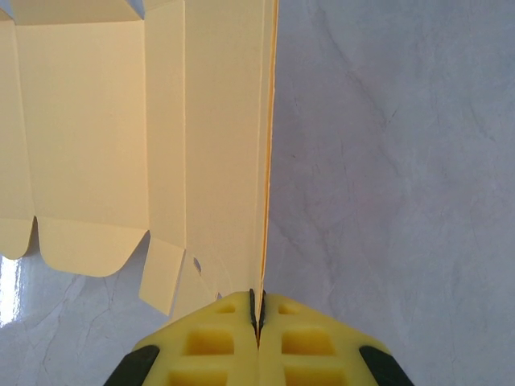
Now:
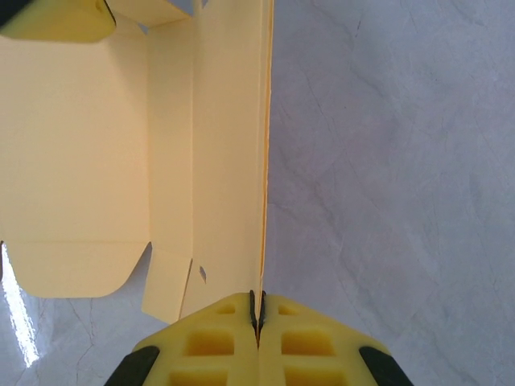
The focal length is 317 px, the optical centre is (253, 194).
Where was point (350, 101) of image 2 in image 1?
[371, 172]
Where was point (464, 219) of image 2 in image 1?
[441, 297]
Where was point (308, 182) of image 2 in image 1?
[319, 228]
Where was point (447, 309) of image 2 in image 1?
[406, 370]
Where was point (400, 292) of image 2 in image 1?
hidden
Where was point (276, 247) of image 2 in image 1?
[279, 273]
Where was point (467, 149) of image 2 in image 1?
[457, 239]
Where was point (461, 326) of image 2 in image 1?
out of view
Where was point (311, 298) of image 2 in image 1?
hidden
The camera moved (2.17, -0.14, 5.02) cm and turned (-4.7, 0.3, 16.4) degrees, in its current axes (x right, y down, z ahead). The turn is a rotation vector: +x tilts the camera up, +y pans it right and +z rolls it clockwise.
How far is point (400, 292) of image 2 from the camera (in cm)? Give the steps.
In image 1: hidden, so can't triangulate
Estimated depth ≈ 28.0 cm
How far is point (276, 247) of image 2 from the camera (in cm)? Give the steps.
In image 1: (279, 273)
Lens distortion: small
With the camera's turn undone = (279, 273) rotated by (4.7, -0.3, -16.4) degrees = (294, 236)
Disparity in x = 294 − 276 = 18 px
Pixels from centre = 294 − 253 = 41 px
Depth = (focal length × move right − pixels from centre × move ahead) / disparity = (317 × 2.17 − 41 × 5.02) / 18 = (687.89 − 205.82) / 18 = 482.07 / 18 = 26.8 cm
